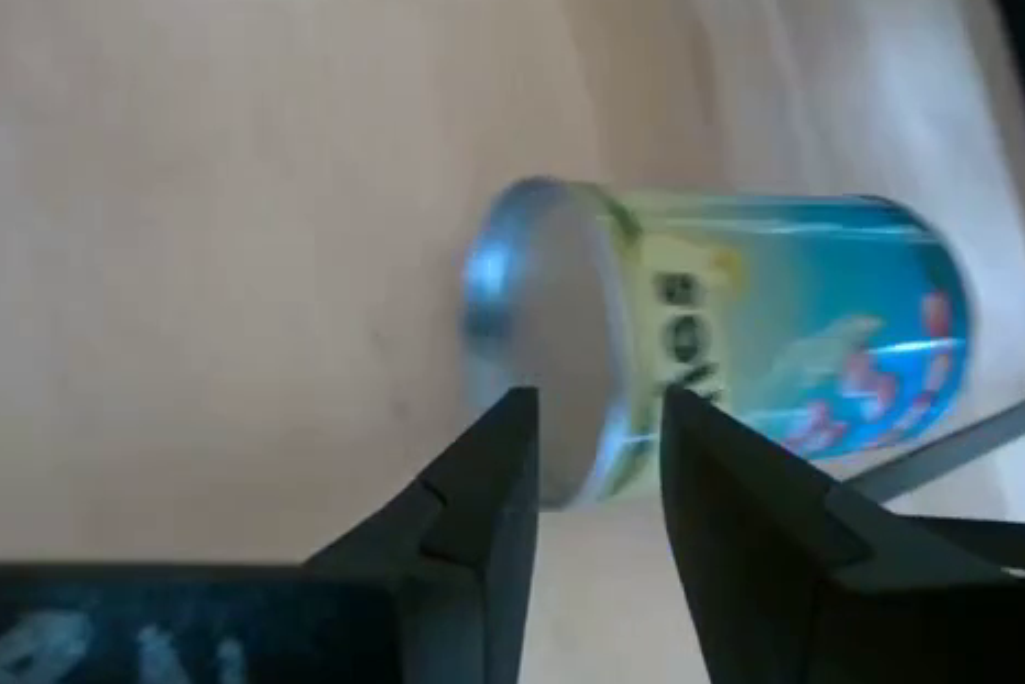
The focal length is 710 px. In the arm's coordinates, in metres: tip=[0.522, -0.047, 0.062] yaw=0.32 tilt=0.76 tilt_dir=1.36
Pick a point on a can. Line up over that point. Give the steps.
Can: pixel (777, 302)
Going straight down, the gripper lands at: (449, 453)
Gap right in the picture ≈ 0.040 m
Gap up in the picture ≈ 0.025 m
Picture right, in the arm's axes = (cos(yaw), sin(yaw)) = (cos(0.32), sin(0.32)) = (0.949, 0.315)
Picture up, in the arm's axes = (-sin(yaw), cos(yaw)) = (-0.315, 0.949)
Move = gap right · picture right + gap up · picture up = 0.040 · (0.949, 0.315) + 0.025 · (-0.315, 0.949) = (0.030, 0.036) m
Goal = tip + move = (0.522, -0.047) + (0.030, 0.036) = (0.552, -0.011) m
Distance to move = √(0.030² + 0.036²) = 0.047 m
Already lined up (within 0.02 m)? 0.047 ≥ 0.02, so no
